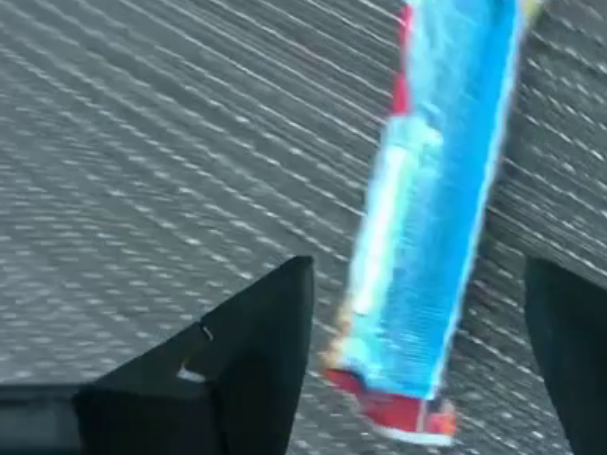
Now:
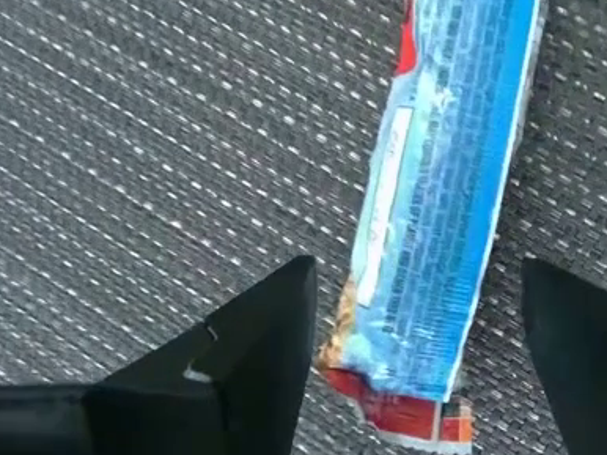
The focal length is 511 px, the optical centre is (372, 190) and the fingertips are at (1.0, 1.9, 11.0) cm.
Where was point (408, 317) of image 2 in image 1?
[398, 324]
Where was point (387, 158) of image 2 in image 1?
[383, 187]
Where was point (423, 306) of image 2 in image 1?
[412, 315]
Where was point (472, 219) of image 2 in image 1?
[455, 241]
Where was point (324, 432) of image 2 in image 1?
[321, 429]
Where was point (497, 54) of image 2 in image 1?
[476, 102]
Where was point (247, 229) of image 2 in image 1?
[256, 246]
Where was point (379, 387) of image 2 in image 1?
[373, 386]
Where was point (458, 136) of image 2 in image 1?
[443, 169]
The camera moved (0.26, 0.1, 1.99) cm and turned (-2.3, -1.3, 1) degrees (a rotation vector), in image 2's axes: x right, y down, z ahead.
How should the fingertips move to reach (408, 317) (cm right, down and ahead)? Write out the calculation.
Match in image 1: (398, 324)
Lens distortion: small
Corrected for the turn = (398, 324) rotated by (2.3, 1.3, -1) degrees = (411, 302)
Parallax in y = 302 - 317 = -15 px
Pixels from centre = 302 - 190 = 112 px
Depth = (focal length * move down - pixels from centre * move ahead) / parallax = (511 * 0.1 - 112 * 1.99) / (-15) = (51.1 - 222.88) / (-15) = -171.78 / (-15) = 11.5 cm
Right of the camera = (x - centre x) * depth / focal length = (408 - 372) * 11.5 / 511 = 0.8 cm
Down from the camera = (y - centre y) * depth / focal length = (317 - 190) * 11.5 / 511 = 2.9 cm
From the fingertips = (right, down, depth) - fingertips = (0.8, 2.9, 11.5) - (1.0, 1.9, 11.0) = (-0.2, 1.0, 0.5) cm
If I closed now, would that point be between the fingertips? maybe
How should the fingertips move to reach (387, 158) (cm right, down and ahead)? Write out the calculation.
Match in image 1: (383, 187)
Lens distortion: small
Corrected for the turn = (383, 187) rotated by (2.3, 1.3, -1) degrees = (394, 166)
Parallax in y = 166 - 158 = 8 px, too small to triangulate
Depth ≈ 11.8 cm
Right of the camera = (x - centre x) * depth / focal length = (387 - 372) * 11.8 / 511 = 0.3 cm
Down from the camera = (y - centre y) * depth / focal length = (158 - 190) * 11.8 / 511 = -0.7 cm
From the fingertips = (right, down, depth) - fingertips = (0.3, -0.7, 11.8) - (1.0, 1.9, 11.0) = (-0.7, -2.6, 0.8) cm
If I closed now, would that point be between the fingertips? no
